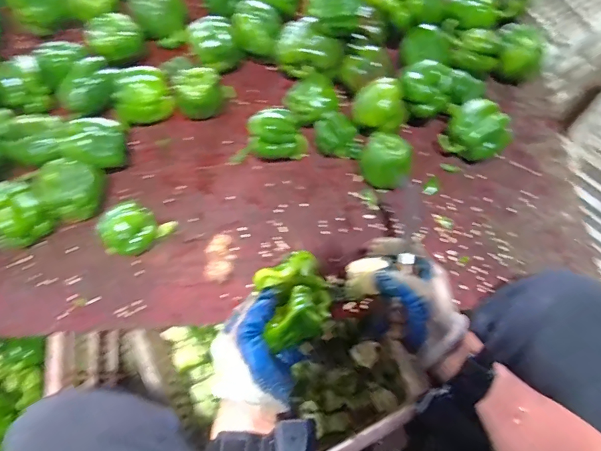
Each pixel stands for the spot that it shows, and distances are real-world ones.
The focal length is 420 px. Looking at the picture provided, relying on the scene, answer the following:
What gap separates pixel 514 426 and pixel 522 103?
0.489 meters

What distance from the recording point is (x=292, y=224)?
615mm

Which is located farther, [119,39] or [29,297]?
[119,39]

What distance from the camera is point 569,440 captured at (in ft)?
1.192

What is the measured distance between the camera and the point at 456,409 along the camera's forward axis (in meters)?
0.420

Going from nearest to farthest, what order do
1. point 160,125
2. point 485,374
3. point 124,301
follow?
point 485,374
point 124,301
point 160,125

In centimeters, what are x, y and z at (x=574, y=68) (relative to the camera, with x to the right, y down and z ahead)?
(52.9, -30.2, 77.6)

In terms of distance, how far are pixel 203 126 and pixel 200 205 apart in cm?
13.3

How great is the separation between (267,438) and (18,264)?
45.1 centimetres

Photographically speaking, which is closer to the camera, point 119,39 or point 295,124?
point 295,124

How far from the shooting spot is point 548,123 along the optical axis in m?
0.649

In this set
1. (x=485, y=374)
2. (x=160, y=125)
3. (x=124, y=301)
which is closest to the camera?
(x=485, y=374)

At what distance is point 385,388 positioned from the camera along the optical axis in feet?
2.171

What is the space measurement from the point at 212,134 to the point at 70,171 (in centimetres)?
20.4

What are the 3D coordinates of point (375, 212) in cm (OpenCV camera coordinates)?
(11.1, -1.9, 60.9)

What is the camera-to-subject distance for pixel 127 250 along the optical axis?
57.4 cm

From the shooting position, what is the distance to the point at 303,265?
45.0 cm

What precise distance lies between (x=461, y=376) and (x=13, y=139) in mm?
654

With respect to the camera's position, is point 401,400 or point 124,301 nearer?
point 124,301

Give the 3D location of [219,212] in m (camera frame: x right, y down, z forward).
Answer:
(-0.117, -0.020, 0.621)

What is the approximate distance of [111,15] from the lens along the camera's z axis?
2.197ft

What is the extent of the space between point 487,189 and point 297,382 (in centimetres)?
41.6

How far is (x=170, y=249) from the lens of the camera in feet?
1.961
